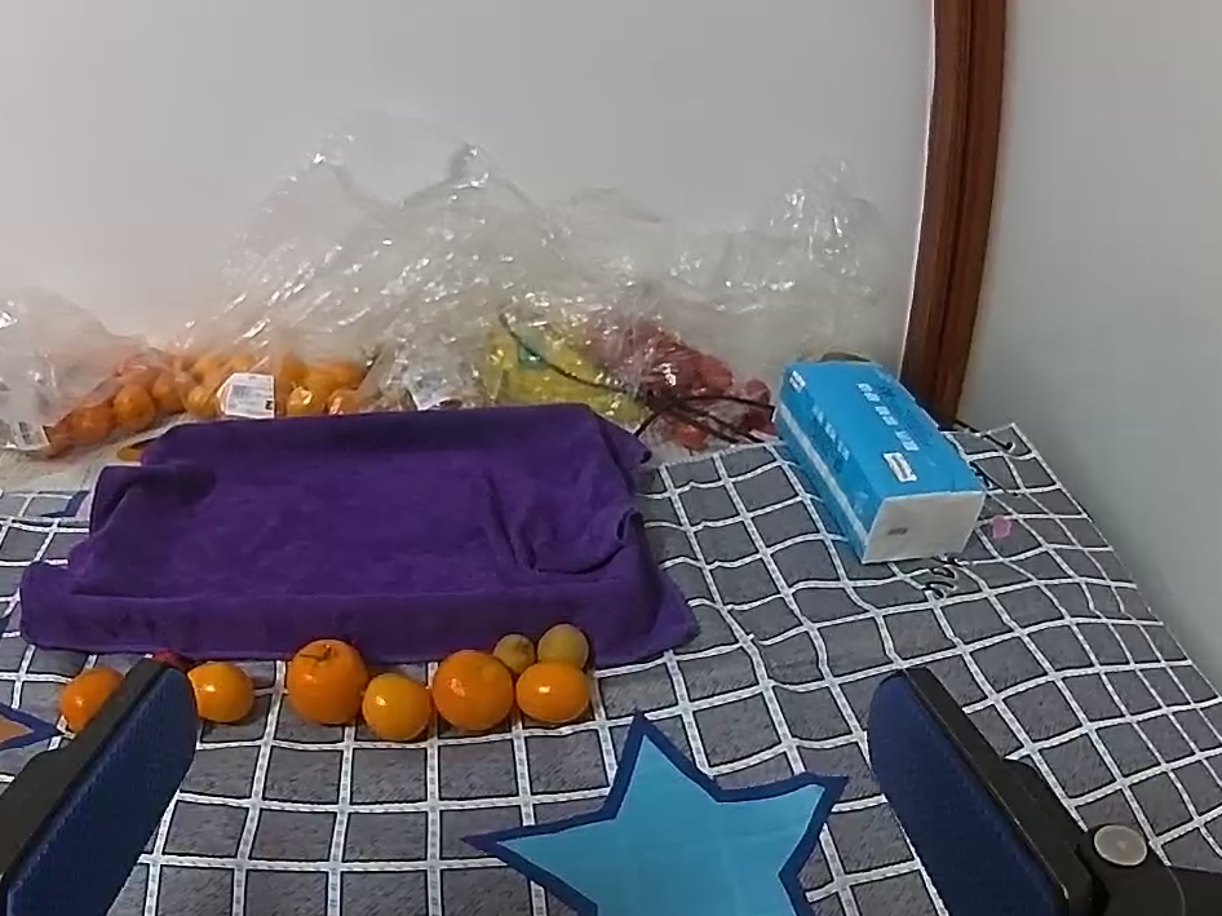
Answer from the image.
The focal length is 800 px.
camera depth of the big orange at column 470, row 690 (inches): 14.6
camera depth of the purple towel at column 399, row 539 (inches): 20.0
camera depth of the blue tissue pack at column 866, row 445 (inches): 18.6
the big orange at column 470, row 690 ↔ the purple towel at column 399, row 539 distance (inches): 6.2
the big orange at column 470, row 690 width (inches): 1.6
